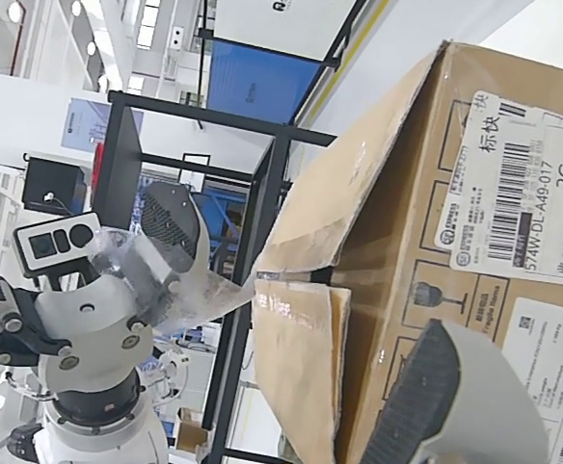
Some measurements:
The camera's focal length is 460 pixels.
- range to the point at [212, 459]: 86.0 cm
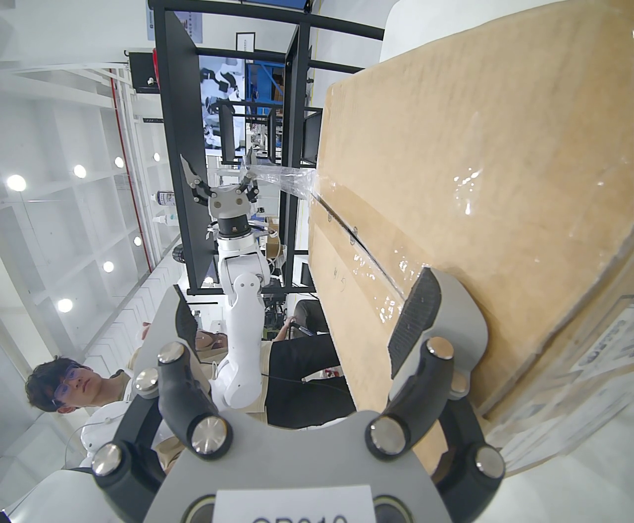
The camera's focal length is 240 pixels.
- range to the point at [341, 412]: 78.3 cm
